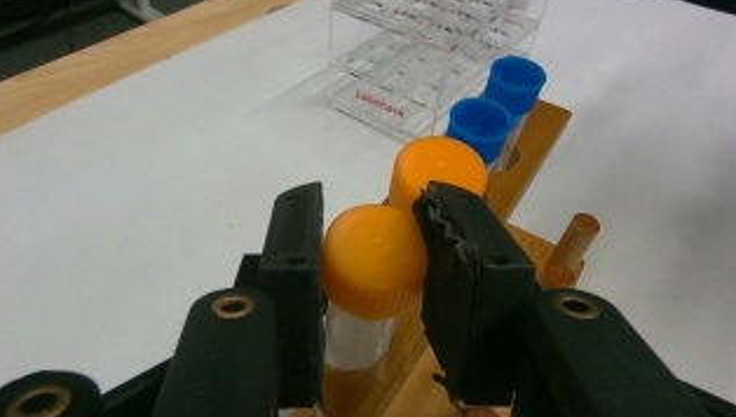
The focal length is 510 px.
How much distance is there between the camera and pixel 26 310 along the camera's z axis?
21.7 centimetres

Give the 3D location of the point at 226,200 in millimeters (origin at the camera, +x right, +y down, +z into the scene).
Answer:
(-79, -4, 277)

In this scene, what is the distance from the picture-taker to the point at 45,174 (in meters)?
0.278

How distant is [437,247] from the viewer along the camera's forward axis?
8.4 cm

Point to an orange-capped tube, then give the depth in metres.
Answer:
(371, 270), 0.083 metres

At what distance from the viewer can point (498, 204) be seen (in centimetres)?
16.7

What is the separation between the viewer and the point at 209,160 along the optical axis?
0.299 meters

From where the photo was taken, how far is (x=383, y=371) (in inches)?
4.34

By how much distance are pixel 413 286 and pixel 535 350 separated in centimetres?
2.4

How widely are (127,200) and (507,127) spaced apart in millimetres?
217

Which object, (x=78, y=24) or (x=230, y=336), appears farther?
(x=78, y=24)

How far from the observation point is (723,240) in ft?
0.945

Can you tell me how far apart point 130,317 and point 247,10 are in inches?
14.11

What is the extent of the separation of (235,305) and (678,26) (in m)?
0.532

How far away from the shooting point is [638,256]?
0.275 metres

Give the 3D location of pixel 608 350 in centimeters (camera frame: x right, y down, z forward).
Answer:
(2.8, 1.7, 6.3)

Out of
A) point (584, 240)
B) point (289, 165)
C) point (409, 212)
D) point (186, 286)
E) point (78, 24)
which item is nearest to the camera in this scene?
point (409, 212)

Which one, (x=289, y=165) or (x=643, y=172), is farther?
(x=643, y=172)
